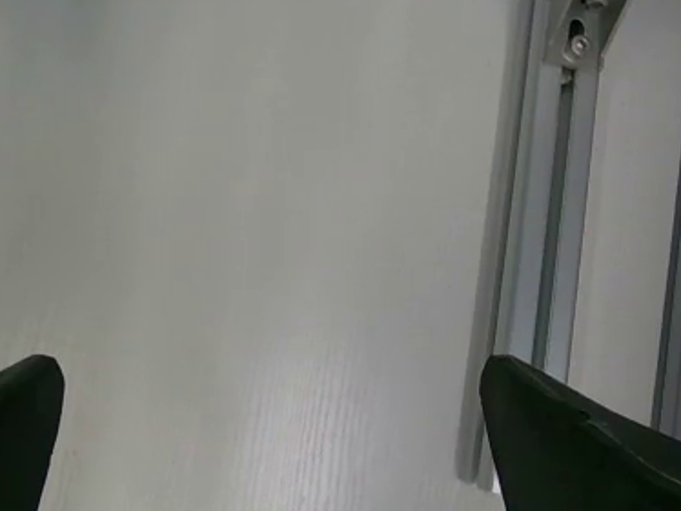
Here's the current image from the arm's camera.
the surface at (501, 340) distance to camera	41 centimeters.
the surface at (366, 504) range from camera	40 centimeters.
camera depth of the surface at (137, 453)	38 centimeters.
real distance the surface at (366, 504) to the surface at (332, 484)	2 centimeters.
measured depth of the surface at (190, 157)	41 centimeters.
